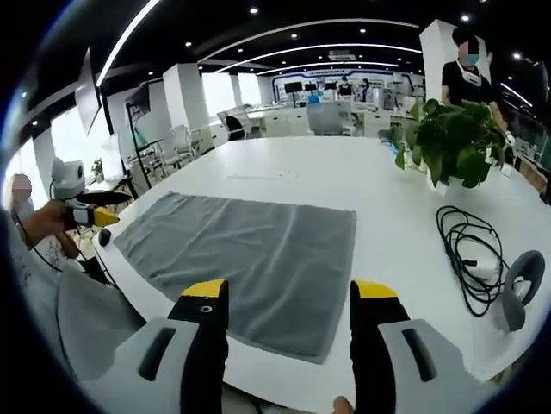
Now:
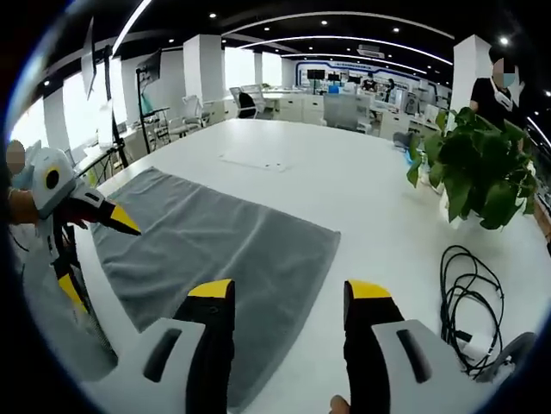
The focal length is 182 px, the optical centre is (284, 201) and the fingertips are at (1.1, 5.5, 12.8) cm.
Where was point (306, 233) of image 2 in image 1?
[330, 216]
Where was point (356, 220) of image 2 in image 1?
[364, 202]
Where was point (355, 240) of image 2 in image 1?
[368, 217]
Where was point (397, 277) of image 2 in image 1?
[406, 238]
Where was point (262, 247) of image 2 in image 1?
[302, 231]
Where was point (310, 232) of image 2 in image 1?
[332, 215]
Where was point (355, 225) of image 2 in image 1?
[364, 206]
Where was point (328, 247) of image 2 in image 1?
[349, 225]
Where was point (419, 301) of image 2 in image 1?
[428, 250]
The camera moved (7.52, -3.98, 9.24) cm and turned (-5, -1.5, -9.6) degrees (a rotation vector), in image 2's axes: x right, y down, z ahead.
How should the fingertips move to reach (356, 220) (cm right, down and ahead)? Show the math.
In image 1: (364, 202)
Lens distortion: small
Corrected for the turn = (364, 202) rotated by (5, 1.5, 9.6) degrees = (370, 200)
Shift in y = 200 - 220 = -20 px
Pixels from centre = 200 - 201 = -1 px
Depth = (focal length * move down - pixels from centre * move ahead) / shift = (182 * (-3.98) - (-1) * 9.24) / (-20) = (-724.36 - (-9.24)) / (-20) = -715.12 / (-20) = 35.8 cm
Right of the camera ≈ 15.0 cm
Down from the camera ≈ 4.0 cm
From the fingertips = (right, down, depth) - fingertips = (15.0, 4.0, 35.8) - (1.1, 5.5, 12.8) = (13.9, -1.5, 23.0) cm
Between the fingers? no
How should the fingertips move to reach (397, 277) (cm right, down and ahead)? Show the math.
In image 1: (406, 238)
Lens distortion: too large to triangulate
Depth by eye ≈ 23.8 cm
Right of the camera ≈ 18.4 cm
Down from the camera ≈ 12.5 cm
From the fingertips = (right, down, depth) - fingertips = (18.4, 12.5, 23.8) - (1.1, 5.5, 12.8) = (17.3, 7.0, 11.0) cm
Between the fingers? no
